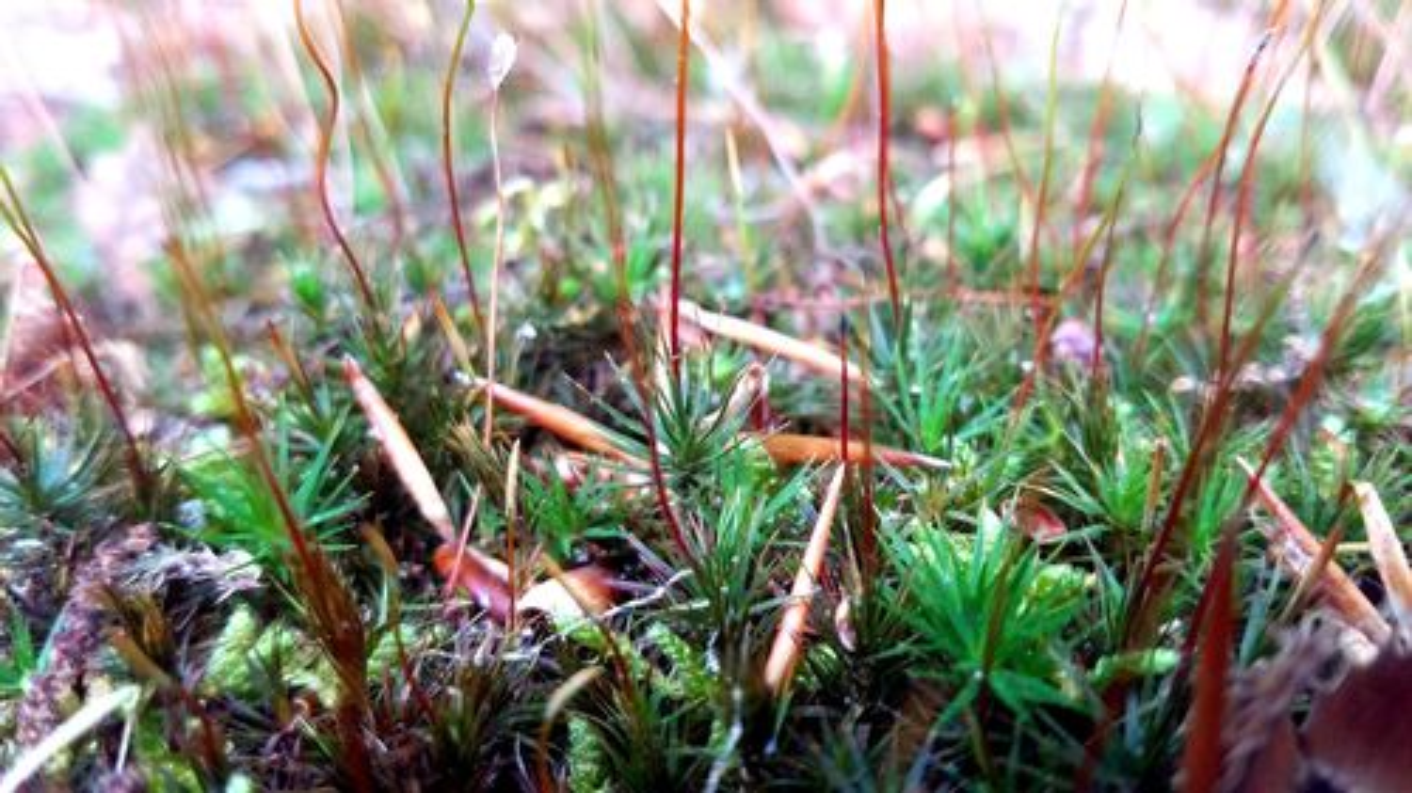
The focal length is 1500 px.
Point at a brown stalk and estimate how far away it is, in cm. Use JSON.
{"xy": [309, 560], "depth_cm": 9.8}
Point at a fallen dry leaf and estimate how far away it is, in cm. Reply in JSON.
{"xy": [430, 500], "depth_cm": 11.9}
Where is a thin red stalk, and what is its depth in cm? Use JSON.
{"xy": [1280, 424], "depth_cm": 9.9}
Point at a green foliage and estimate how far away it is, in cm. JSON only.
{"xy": [989, 613], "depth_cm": 9.8}
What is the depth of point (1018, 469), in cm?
11.8
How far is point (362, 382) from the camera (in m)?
0.128
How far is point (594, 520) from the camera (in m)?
0.117
